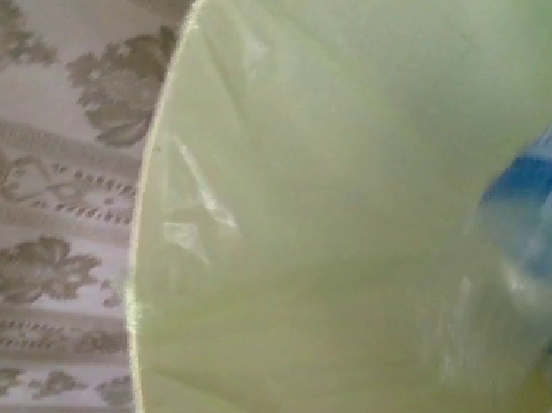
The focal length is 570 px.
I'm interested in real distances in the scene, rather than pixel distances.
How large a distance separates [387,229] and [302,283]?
5.3 centimetres

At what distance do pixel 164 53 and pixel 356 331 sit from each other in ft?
0.484

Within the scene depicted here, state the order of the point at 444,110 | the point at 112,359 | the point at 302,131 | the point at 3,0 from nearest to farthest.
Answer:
the point at 3,0 < the point at 302,131 < the point at 444,110 < the point at 112,359

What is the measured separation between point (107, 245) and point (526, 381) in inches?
9.17

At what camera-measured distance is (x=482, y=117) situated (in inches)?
10.99

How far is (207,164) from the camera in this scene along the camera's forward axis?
0.229 m

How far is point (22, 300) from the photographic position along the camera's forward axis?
0.349m

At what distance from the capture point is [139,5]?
23.2cm

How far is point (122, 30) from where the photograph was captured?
9.32 inches

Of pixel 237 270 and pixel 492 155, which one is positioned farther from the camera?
pixel 492 155

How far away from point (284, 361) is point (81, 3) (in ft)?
0.528

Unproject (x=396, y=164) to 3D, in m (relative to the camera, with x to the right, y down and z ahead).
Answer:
(0.056, -0.019, 0.273)

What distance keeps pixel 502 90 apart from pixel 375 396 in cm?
15.1

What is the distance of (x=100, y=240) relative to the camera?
32.8cm

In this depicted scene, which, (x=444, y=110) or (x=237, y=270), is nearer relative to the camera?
(x=237, y=270)

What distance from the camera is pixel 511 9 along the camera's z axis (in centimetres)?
25.1

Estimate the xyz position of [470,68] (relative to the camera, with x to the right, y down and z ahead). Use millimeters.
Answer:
(86, -61, 264)

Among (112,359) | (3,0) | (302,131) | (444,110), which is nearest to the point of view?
(3,0)

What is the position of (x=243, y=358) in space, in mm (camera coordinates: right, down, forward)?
(-13, 60, 220)

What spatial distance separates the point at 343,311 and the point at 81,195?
14.9cm

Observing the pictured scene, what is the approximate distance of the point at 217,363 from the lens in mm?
215

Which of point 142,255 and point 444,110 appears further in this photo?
point 444,110

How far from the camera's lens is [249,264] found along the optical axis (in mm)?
239
